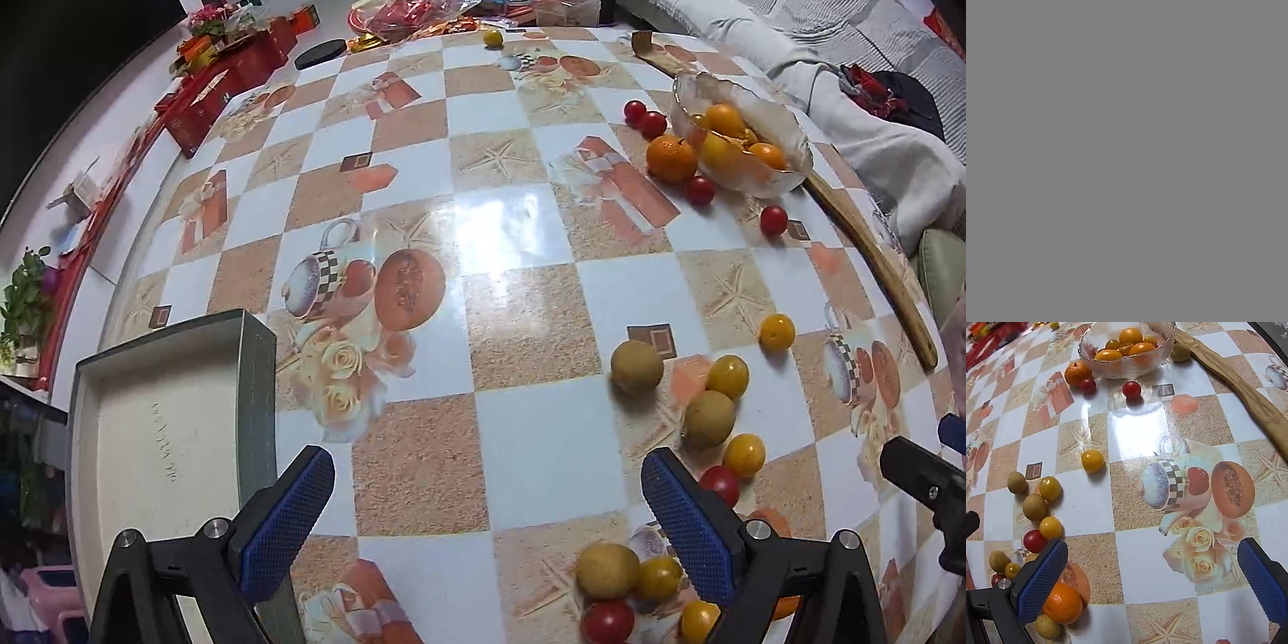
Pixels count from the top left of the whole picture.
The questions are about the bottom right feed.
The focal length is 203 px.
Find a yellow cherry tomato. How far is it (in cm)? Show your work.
Location: (1093, 461)
Edge pixels: (1090, 449), (1095, 473)
Apparent span = √((1095 − 1090)² + (473 − 449)²) = 25 px
Actual span ≈ 2.3 cm
Distance = focal length × actual span ÷ apparent span = 203 × 2.3 ÷ 25 = 18.7 cm
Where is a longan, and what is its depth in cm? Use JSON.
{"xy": [1047, 626], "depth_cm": 13.3}
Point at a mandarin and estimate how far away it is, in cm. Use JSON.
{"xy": [1077, 373], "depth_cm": 21.6}
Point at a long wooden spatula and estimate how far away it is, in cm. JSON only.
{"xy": [1272, 419], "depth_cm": 17.5}
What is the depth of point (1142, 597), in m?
0.15
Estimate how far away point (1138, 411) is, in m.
0.21
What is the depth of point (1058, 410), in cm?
23.1
